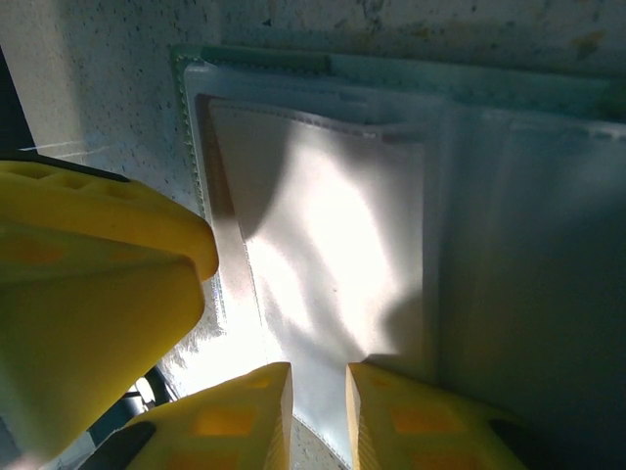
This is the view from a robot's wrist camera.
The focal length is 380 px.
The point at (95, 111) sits 21.8 centimetres from the camera.
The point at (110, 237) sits 9.6 centimetres from the camera.
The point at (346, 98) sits 6.6 centimetres from the camera.
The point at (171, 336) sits 7.7 centimetres from the camera.
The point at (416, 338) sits 7.4 centimetres from the camera.
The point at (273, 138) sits 8.3 centimetres from the camera.
